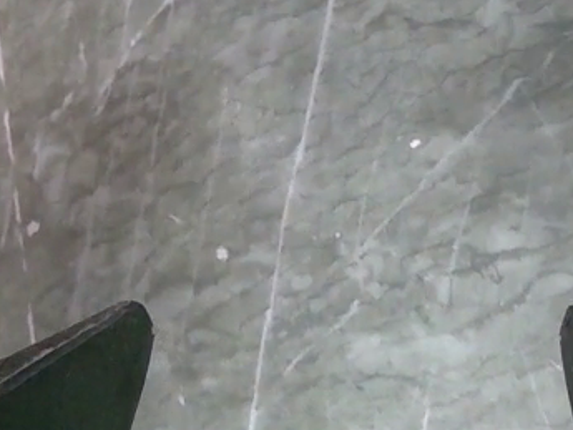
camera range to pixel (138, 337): 15.3cm.
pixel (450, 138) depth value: 27.0cm.
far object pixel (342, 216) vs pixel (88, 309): Pixel (88, 309).
